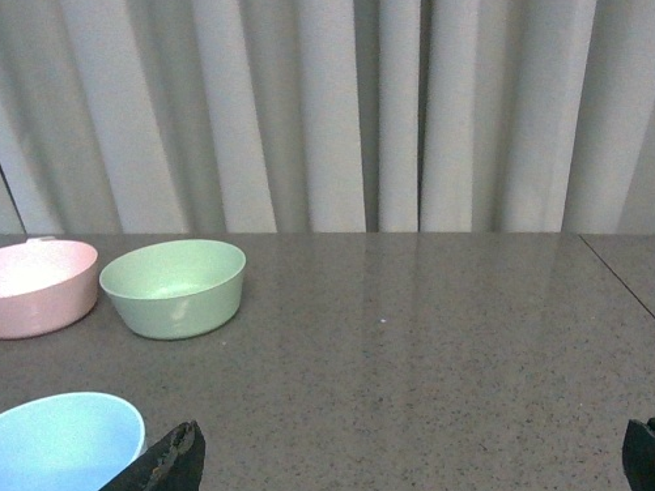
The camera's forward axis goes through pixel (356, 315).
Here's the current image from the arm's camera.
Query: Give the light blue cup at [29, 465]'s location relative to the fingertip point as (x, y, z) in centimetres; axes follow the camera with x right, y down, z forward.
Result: (-15.7, 4.6, 13.5)
